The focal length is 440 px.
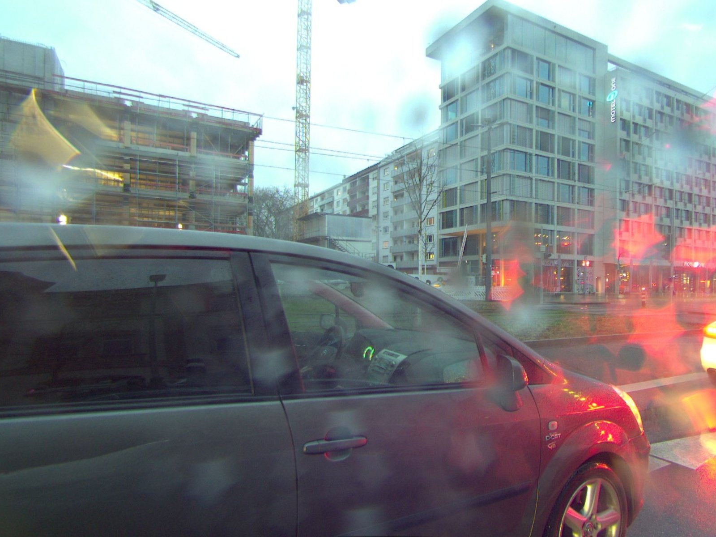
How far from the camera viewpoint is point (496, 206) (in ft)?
182

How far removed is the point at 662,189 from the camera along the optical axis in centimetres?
6620

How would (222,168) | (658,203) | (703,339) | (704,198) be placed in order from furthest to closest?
(704,198), (658,203), (222,168), (703,339)

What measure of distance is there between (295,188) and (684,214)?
63517 millimetres

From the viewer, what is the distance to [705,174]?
72.2 m

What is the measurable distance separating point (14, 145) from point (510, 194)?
163 feet

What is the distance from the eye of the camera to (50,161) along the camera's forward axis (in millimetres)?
38237

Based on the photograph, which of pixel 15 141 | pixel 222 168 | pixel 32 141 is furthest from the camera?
pixel 222 168

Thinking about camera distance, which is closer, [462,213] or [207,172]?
[207,172]

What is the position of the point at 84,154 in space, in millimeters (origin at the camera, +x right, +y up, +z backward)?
(-22353, 8981, -37783)

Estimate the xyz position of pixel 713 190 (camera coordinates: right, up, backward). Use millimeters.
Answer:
(62430, 13074, -73355)

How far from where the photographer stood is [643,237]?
64.3 m

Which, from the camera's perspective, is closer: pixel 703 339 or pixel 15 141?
pixel 703 339

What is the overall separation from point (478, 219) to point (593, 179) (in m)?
19.1

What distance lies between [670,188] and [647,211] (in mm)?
7177

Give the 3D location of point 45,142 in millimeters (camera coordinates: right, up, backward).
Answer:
(-25561, 9885, -38096)

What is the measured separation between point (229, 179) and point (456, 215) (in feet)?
107

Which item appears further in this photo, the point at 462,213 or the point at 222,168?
the point at 462,213

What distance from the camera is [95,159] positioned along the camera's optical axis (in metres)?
38.9

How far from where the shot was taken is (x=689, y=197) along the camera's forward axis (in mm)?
69662

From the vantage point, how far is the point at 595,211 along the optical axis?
62.3m

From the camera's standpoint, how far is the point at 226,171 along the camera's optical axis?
47.8m

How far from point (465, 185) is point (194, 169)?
34.8m
